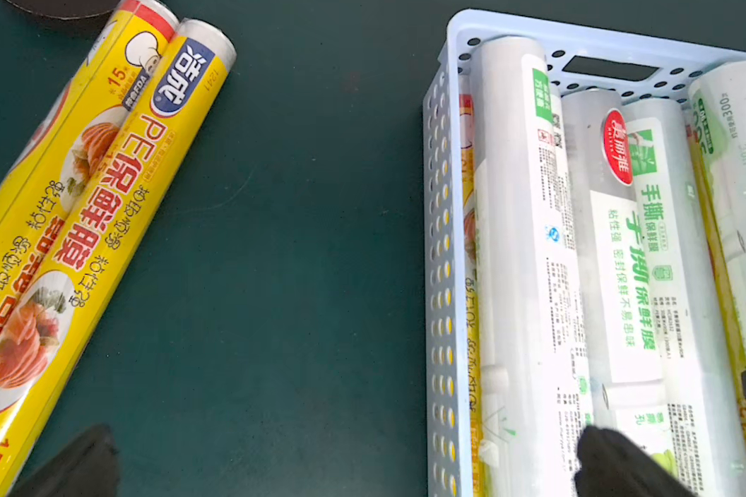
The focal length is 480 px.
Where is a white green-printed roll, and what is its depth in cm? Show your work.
Location: (708, 449)
Edge pixels: (655, 330), (721, 318)
Size in the image = √((721 − 655)² + (330 − 318)²) = 67 px
Real size ≈ 4.2 cm
Distance = focal length × real size ÷ size in the image = 480 × 4.2 ÷ 67 = 30.1 cm
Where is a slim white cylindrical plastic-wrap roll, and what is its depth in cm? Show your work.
Location: (533, 357)
Edge pixels: (480, 333), (582, 328)
Size in the image = √((582 − 480)² + (333 − 328)²) = 102 px
Real size ≈ 5.4 cm
Distance = focal length × real size ÷ size in the image = 480 × 5.4 ÷ 102 = 25.4 cm
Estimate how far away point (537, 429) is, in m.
0.23
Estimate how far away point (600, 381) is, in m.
0.28
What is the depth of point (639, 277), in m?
0.30
